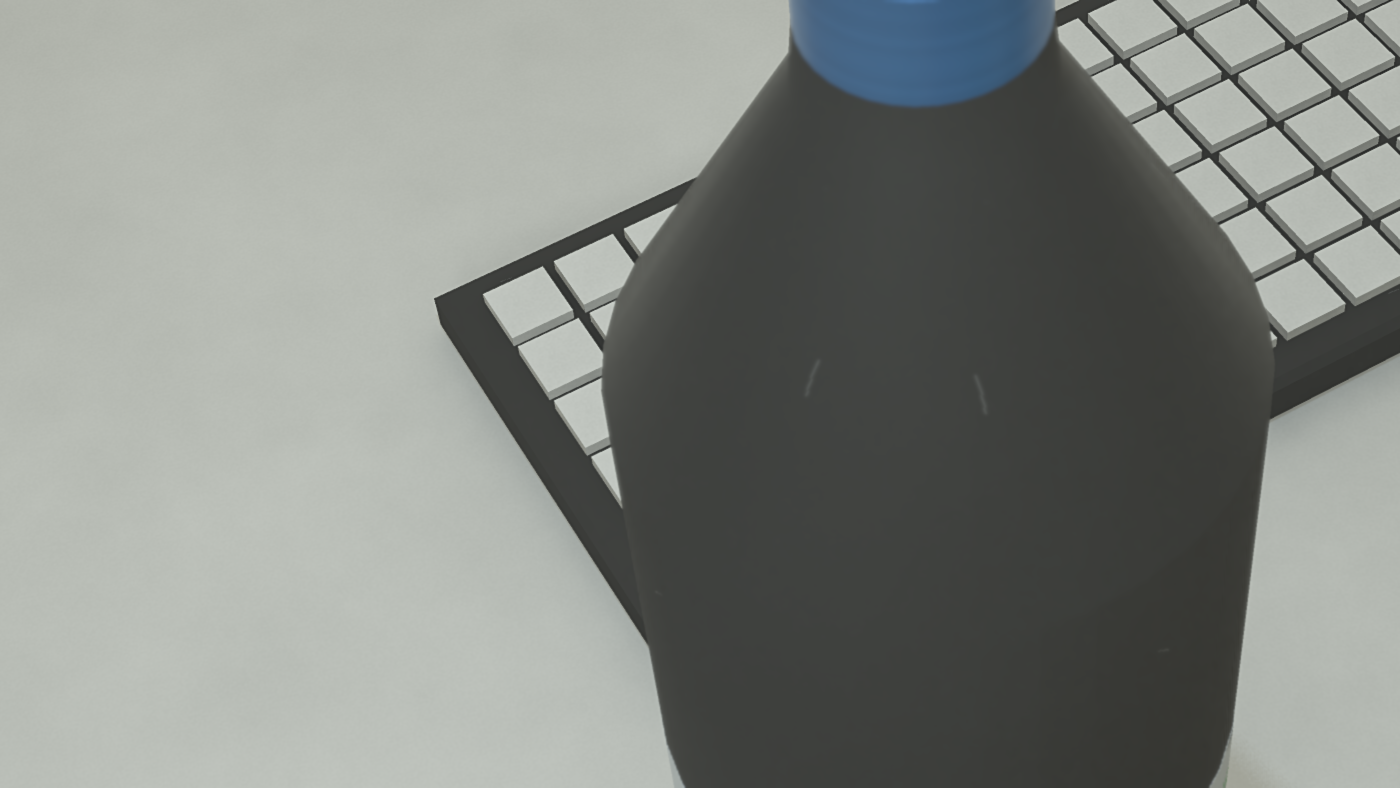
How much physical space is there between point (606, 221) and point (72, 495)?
143mm

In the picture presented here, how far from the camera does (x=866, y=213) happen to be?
31.9 cm

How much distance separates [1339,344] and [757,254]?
336mm

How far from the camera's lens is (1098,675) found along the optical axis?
35.4 cm

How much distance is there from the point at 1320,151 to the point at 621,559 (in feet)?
0.651

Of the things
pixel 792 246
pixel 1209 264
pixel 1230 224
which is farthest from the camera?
pixel 1230 224

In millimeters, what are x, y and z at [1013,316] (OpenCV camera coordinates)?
(36, -9, 323)

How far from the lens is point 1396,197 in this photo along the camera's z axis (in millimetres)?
658

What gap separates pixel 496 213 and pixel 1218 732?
341mm

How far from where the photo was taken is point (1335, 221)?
65.5cm

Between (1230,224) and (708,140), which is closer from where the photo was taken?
(1230,224)

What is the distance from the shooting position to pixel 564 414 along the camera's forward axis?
64.0 cm

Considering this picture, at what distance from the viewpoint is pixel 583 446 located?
0.635 m

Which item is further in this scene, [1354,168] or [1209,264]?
[1354,168]

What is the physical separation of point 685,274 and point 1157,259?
58 millimetres

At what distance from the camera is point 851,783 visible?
0.372 metres

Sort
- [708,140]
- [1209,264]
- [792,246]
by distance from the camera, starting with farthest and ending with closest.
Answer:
[708,140] → [1209,264] → [792,246]

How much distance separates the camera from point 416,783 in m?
0.603

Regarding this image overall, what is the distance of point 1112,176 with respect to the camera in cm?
32.9

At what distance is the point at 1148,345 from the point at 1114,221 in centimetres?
1.6

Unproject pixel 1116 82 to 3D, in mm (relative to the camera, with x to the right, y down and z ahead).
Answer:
(103, -77, 689)

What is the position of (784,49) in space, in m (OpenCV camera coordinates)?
(0.022, -0.090, 0.730)
